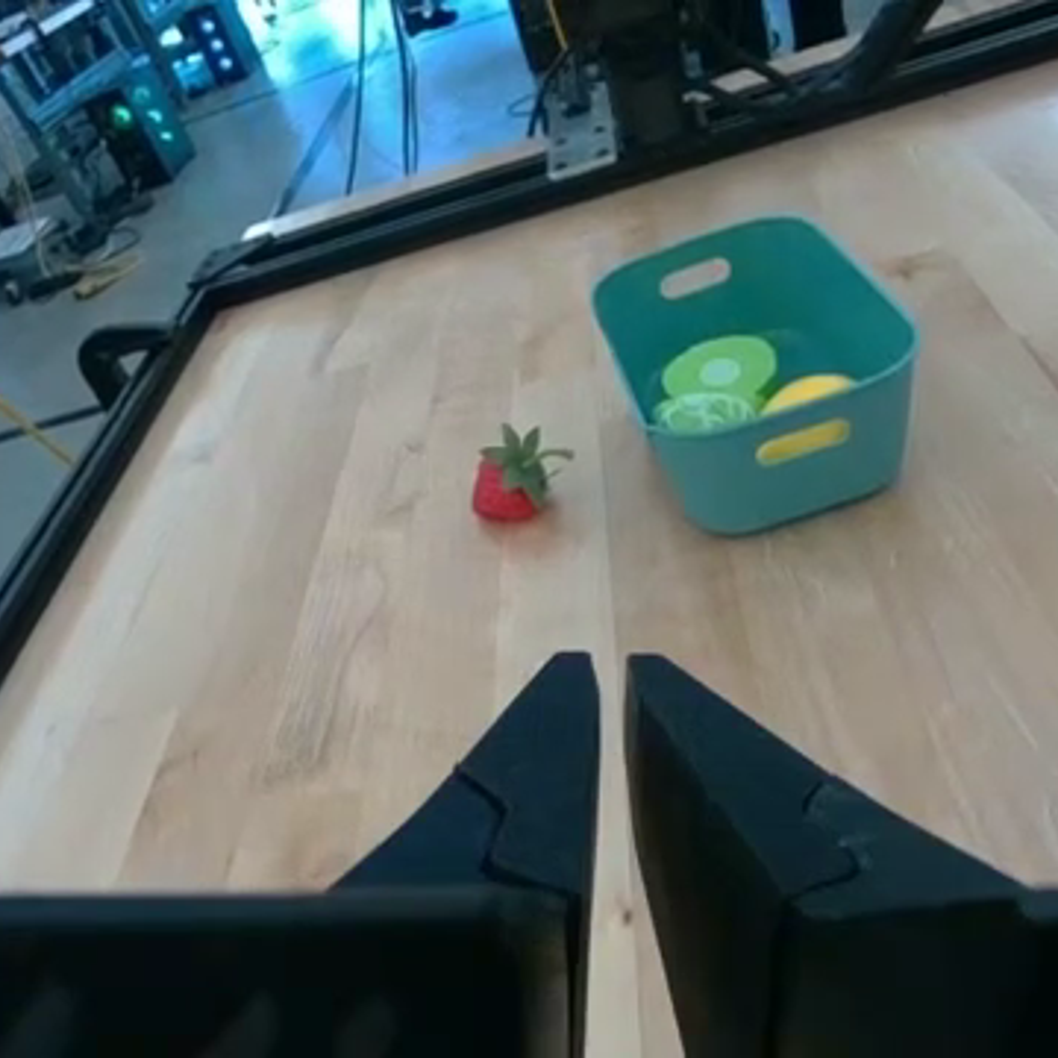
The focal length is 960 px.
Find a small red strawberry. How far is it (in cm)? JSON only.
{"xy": [509, 480], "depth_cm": 40.6}
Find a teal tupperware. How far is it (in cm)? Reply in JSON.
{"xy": [792, 465], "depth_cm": 34.0}
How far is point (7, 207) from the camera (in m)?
3.794
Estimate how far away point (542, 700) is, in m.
0.092
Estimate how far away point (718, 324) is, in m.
0.454
